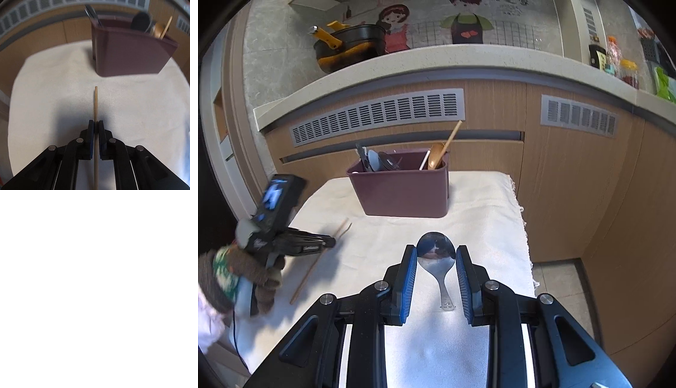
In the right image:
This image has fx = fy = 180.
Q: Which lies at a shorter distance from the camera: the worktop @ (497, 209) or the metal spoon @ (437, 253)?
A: the metal spoon
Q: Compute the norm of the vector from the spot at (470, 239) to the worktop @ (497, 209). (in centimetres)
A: about 8.9 cm
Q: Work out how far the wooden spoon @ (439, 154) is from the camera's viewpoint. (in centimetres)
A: about 32.3 cm
